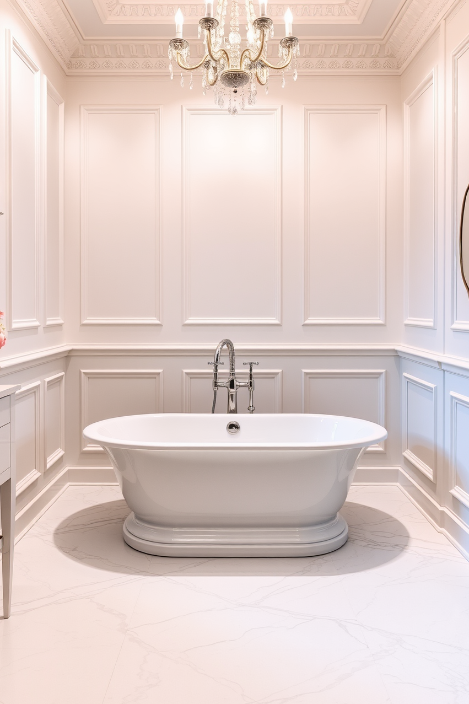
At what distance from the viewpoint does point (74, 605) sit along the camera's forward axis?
205 centimetres

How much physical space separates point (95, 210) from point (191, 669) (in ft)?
8.60

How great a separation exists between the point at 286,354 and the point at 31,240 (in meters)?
1.66

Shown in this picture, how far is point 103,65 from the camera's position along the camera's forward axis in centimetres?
328

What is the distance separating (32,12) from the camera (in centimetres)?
267

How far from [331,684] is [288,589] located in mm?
570

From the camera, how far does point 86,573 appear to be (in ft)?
7.53

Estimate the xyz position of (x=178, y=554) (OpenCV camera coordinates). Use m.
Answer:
(-0.26, 0.92, 2.45)

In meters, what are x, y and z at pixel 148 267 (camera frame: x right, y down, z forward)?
(-0.55, -0.54, 3.37)

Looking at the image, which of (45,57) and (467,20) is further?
(45,57)

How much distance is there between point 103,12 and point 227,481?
8.76 ft

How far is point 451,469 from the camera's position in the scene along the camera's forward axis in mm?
2686

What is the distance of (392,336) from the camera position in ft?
11.3

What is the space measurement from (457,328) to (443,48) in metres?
1.46

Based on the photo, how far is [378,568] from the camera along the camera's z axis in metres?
2.36

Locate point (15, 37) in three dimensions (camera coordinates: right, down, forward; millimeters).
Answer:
(-1069, -1535, 2502)

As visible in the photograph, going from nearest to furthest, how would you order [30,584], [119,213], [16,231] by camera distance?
1. [30,584]
2. [16,231]
3. [119,213]

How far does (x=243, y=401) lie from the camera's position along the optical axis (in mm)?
3426

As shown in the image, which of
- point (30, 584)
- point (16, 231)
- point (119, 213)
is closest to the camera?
point (30, 584)

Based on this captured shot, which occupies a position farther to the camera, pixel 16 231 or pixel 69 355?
pixel 69 355

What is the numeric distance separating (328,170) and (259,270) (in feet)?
2.56

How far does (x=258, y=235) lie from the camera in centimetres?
336

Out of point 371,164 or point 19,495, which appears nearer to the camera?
point 19,495
